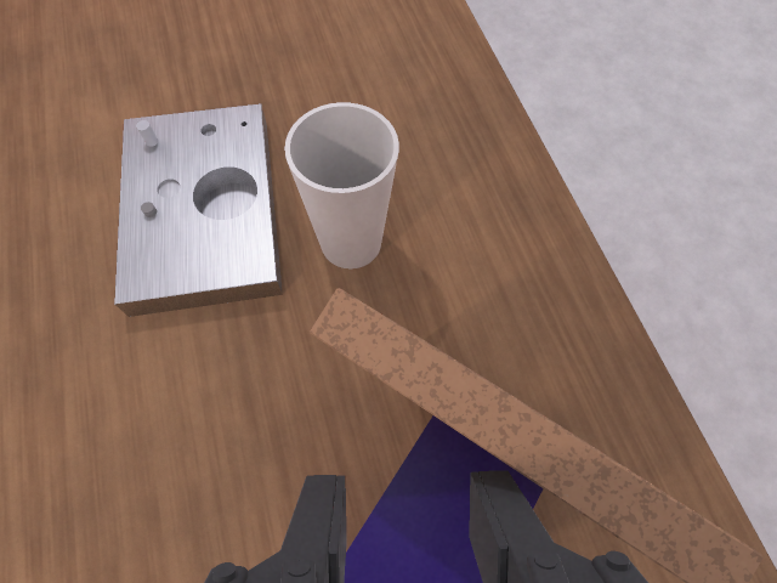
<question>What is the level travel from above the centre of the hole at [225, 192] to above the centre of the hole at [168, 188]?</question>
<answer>4 centimeters</answer>
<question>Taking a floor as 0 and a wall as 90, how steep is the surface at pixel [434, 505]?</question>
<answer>0 deg</answer>
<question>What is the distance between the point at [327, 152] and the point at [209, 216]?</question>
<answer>12 centimeters</answer>
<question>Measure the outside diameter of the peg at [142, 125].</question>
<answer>1 centimeter</answer>
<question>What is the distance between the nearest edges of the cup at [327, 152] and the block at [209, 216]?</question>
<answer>3 centimeters</answer>
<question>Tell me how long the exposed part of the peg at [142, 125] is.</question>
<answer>2 centimeters</answer>
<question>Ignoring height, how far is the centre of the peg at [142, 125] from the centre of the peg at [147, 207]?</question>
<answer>7 centimeters</answer>
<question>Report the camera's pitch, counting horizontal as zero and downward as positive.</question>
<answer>65 deg</answer>
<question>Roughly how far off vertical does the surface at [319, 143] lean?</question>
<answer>5 deg</answer>
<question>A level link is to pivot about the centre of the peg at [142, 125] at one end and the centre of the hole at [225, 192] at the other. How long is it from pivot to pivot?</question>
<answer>8 centimeters</answer>
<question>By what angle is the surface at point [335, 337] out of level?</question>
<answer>19 deg</answer>
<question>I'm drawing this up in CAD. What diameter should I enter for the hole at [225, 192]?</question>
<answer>5 centimeters</answer>
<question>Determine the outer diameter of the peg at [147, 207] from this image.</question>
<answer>1 centimeter</answer>
